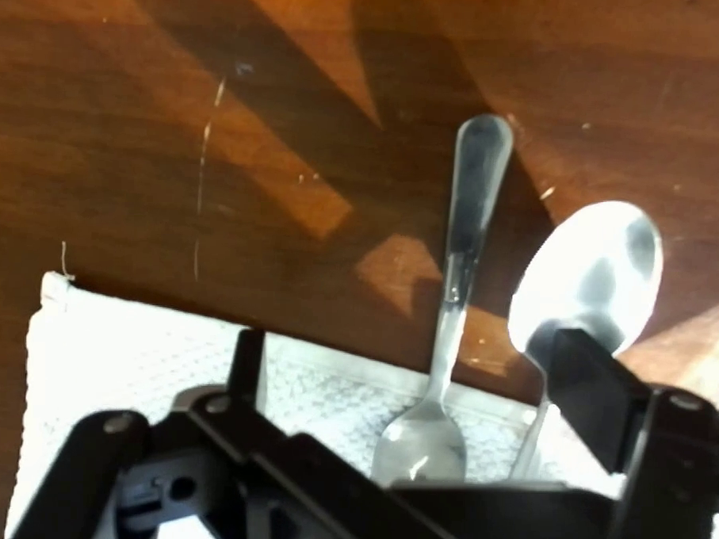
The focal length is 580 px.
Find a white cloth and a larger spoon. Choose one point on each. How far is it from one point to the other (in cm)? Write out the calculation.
White cloth: at (124, 341), depth ≈ 18.9 cm
Larger spoon: at (588, 272), depth ≈ 14.7 cm
Difference across the image ≈ 13.2 cm
Depth difference = 18.9 − 14.7 = 4.2 cm
Total distance = √(difference across the image² + depth difference²) = √(13.2² + 4.2²) = 13.9 cm
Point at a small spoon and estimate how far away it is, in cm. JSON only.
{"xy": [457, 293], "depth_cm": 16.9}
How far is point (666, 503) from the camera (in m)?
0.08
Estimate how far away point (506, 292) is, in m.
0.17
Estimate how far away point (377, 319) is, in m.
0.18
